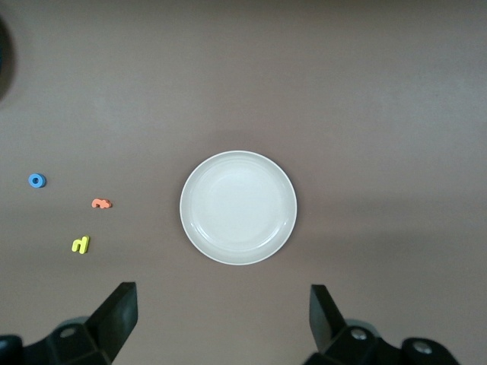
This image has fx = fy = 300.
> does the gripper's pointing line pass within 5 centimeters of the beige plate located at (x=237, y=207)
Yes.
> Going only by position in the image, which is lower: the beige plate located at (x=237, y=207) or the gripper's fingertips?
The gripper's fingertips.
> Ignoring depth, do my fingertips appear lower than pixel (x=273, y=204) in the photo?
Yes.
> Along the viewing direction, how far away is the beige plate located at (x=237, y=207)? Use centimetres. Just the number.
52.0
